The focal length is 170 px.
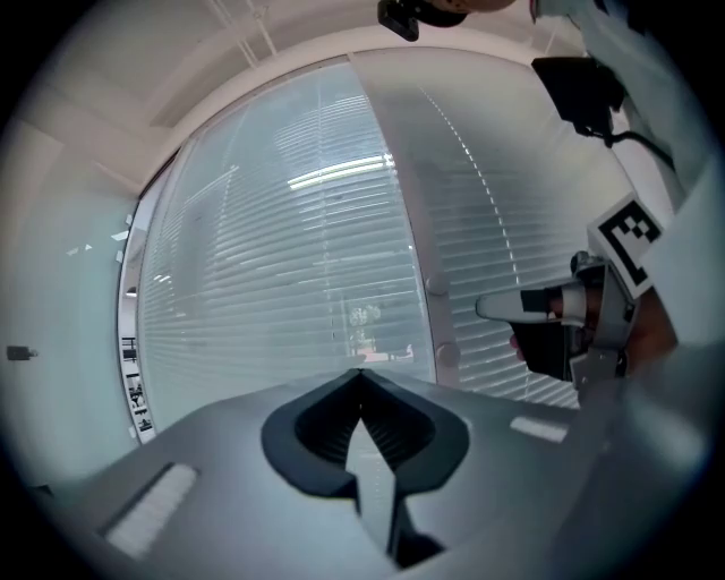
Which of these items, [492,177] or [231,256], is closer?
[492,177]

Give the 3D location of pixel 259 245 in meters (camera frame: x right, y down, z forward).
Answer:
(-0.198, -0.086, 0.301)

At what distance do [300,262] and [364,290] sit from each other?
121 millimetres

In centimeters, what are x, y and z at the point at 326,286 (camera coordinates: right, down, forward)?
(-5.5, -0.5, 26.9)

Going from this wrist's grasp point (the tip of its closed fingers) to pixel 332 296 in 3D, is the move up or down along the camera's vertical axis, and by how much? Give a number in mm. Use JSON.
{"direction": "up", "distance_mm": 42}

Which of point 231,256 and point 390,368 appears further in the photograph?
point 231,256

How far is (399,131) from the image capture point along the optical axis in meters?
0.282

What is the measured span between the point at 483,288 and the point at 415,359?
0.149 metres

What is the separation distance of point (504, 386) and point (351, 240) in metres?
0.346

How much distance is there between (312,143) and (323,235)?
259 millimetres

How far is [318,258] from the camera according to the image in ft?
0.914

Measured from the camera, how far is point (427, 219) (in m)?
0.234

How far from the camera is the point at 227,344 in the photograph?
0.923 feet

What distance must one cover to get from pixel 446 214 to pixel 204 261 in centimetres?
52.5

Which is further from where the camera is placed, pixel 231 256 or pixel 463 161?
pixel 231 256

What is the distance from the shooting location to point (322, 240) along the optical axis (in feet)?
0.926

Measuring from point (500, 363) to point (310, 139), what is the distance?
592mm

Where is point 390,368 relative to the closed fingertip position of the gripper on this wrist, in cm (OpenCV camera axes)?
(3.5, 6.3, 12.5)

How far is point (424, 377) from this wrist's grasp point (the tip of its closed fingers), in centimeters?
16.2

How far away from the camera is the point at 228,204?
1.104ft

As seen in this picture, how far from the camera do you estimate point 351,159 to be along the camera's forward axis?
0.298 m

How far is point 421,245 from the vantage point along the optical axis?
22.9 cm

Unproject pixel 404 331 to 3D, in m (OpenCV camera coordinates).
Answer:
(0.064, 0.061, 0.240)

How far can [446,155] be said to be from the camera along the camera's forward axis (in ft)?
0.866

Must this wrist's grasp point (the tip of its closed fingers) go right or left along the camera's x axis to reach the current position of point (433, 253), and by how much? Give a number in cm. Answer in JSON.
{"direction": "right", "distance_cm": 9.3}
